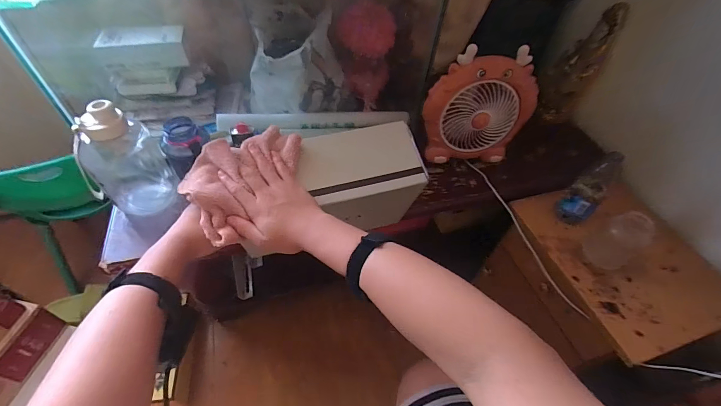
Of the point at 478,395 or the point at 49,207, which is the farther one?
the point at 49,207

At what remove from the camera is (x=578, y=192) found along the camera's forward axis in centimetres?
72.8

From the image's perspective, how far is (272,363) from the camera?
3.157 feet

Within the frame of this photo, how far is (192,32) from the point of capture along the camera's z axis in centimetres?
81.8

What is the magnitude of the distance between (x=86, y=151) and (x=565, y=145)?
1.059m

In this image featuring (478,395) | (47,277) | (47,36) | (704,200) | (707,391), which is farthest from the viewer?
(47,277)

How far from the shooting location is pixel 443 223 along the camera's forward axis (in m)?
1.238

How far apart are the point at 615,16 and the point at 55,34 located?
136.2 centimetres

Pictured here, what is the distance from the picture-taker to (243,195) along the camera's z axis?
0.462 metres

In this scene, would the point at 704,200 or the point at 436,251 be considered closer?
the point at 704,200

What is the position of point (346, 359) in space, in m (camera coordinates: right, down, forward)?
(-0.042, 0.475, 1.004)

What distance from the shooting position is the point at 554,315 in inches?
29.80

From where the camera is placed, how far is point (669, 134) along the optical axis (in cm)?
76.8

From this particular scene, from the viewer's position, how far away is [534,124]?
950 millimetres

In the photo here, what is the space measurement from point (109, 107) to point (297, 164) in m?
0.347

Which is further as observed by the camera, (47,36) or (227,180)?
(47,36)

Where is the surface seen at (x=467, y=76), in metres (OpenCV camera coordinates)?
(0.220, -0.261, 0.680)

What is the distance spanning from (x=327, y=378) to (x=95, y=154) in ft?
2.663

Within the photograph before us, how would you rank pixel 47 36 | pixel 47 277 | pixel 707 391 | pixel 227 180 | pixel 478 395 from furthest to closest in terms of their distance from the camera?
pixel 47 277 → pixel 47 36 → pixel 707 391 → pixel 227 180 → pixel 478 395

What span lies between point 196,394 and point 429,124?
954 millimetres

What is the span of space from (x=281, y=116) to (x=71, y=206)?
65.5 centimetres

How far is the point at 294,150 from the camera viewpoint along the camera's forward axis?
1.661 ft

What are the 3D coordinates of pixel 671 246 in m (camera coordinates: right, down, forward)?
(0.613, 0.086, 0.650)
